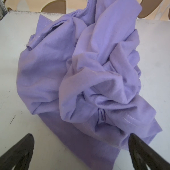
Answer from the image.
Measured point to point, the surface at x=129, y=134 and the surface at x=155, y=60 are 20.2 cm apart.
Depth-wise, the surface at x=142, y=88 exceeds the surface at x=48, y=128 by 5.2 cm.
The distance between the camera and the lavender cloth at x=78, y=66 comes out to 10.4 cm.
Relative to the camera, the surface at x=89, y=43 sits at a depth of 11.7 cm.
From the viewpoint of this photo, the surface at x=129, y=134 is 12.3 cm away.
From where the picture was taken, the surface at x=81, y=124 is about 13.3 cm away.
